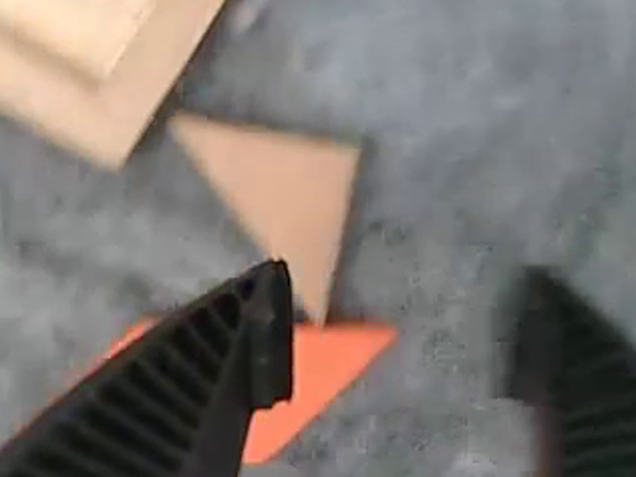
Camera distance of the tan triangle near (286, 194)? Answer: Roughly 6.7 inches.
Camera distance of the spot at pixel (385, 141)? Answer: Roughly 6.9 inches.
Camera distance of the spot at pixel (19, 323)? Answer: Roughly 6.8 inches.
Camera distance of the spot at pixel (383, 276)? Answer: Roughly 7.2 inches.
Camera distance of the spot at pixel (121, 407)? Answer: Roughly 4.0 inches.
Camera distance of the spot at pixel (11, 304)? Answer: Roughly 6.8 inches.
